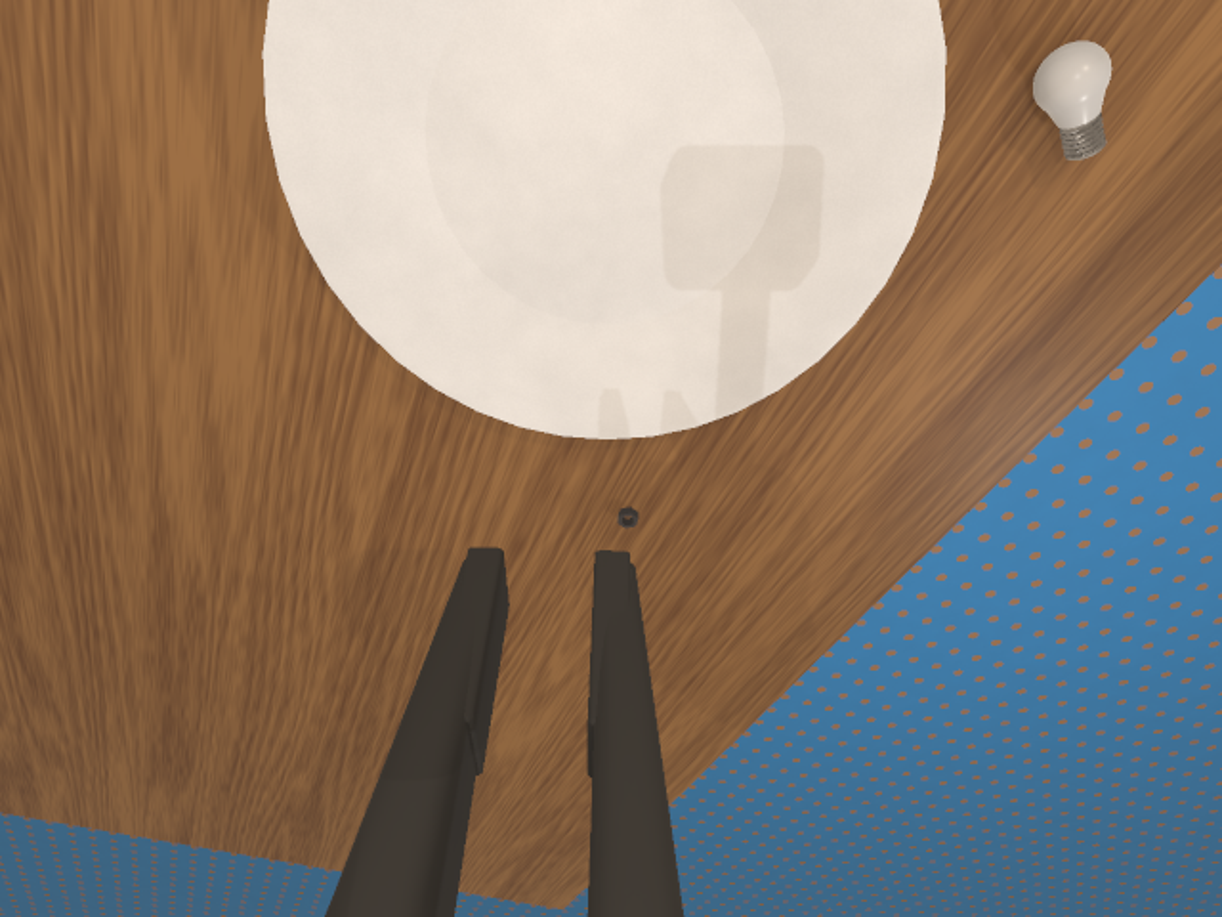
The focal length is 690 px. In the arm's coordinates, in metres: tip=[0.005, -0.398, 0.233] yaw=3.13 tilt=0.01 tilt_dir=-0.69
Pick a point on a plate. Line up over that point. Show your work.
Plate: pixel (606, 190)
Where the gripper would land: (589, 232)
Gap right in the picture ≈ 0.006 m
Gap up in the picture ≈ 0.015 m
Picture right, in the arm's axes = (cos(yaw), sin(yaw)) = (cos(3.13), sin(3.13)) = (-1.000, 0.012)
Picture up, in the arm's axes = (-sin(yaw), cos(yaw)) = (-0.012, -1.000)
Move = gap right × picture right + gap up × picture up = 0.006 × (-1.000, 0.012) + 0.015 × (-0.012, -1.000) = (-0.006, -0.015) m
New position = tip + move = (0.005, -0.398) + (-0.006, -0.015) = (-0.001, -0.413) m
Distance to move = √((-0.006)² + (-0.015)²) = 0.016 m
Lined up to begin with (within 0.02 m)? 0.016 < 0.02, so yes
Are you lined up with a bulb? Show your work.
Bulb: pixel (1075, 96)
Where the gripper would land: (589, 232)
Gap right in the picture ≈ 0.150 m
Gap up in the picture ≈ 0.052 m
Picture right, in the arm's axes = (cos(yaw), sin(yaw)) = (cos(3.13), sin(3.13)) = (-1.000, 0.012)
Picture up, in the arm's axes = (-sin(yaw), cos(yaw)) = (-0.012, -1.000)
Move = gap right × picture right + gap up × picture up = 0.150 × (-1.000, 0.012) + 0.052 × (-0.012, -1.000) = (-0.151, -0.050) m
New position = tip + move = (0.005, -0.398) + (-0.151, -0.050) = (-0.146, -0.448) m
Distance to move = √((-0.151)² + (-0.050)²) = 0.159 m
Lined up (within 0.02 m)? 0.159 ≥ 0.02, so no
